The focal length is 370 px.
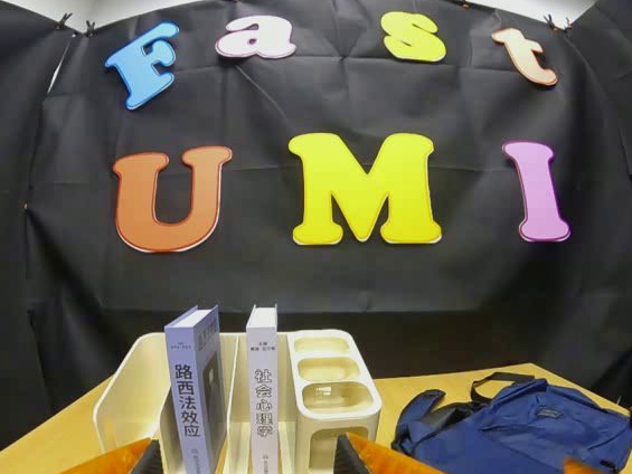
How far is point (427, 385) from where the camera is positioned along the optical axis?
25.82 inches

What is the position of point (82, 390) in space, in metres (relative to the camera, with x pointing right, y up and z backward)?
(-0.589, -0.430, -0.672)

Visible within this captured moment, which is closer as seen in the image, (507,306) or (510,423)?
(510,423)

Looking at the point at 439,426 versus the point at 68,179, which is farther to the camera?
the point at 68,179

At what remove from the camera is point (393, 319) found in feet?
2.440

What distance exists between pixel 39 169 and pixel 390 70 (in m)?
0.977

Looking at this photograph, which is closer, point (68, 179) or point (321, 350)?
point (321, 350)

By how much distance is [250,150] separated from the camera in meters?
0.783

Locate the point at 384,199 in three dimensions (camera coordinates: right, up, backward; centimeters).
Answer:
(15.4, 9.8, -78.3)

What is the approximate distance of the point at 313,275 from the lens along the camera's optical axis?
2.447 ft

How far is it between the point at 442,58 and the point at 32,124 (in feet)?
3.831

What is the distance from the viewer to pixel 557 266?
762mm

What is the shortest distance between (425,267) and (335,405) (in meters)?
0.483

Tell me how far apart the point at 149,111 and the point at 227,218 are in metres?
0.407

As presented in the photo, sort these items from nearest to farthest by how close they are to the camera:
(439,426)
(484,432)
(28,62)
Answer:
(484,432), (439,426), (28,62)

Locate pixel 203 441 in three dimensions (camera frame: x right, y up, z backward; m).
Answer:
(-0.113, -0.242, -0.299)

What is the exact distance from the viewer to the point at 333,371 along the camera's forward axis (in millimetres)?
421

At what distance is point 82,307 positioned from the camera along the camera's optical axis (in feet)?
2.315

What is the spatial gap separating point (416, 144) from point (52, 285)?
0.973 meters

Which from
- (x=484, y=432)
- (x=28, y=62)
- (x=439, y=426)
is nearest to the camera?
(x=484, y=432)

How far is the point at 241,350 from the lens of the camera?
1.629 ft

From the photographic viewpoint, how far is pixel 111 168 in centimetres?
75.2

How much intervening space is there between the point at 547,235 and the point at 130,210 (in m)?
1.008
